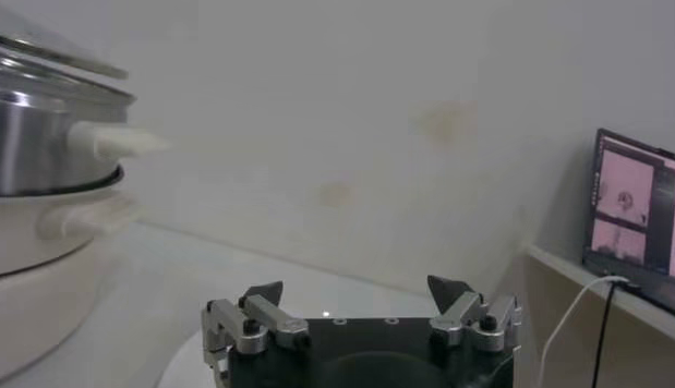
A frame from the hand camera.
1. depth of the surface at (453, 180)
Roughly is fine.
0.67 meters
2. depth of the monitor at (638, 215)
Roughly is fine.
0.64 meters
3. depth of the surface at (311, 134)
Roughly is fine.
0.63 meters
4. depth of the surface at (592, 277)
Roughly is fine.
0.56 meters
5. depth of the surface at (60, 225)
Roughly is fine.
0.24 meters
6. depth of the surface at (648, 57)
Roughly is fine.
0.67 meters
